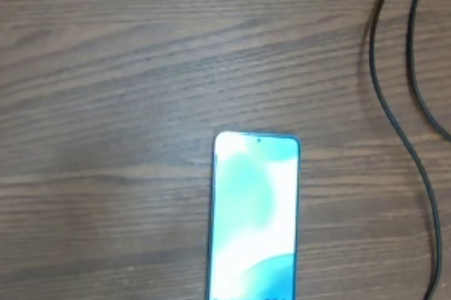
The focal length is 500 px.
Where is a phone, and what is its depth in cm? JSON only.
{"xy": [256, 157], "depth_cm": 43.2}
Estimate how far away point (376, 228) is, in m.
0.458
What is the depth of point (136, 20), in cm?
42.9
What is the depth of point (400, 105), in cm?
47.4
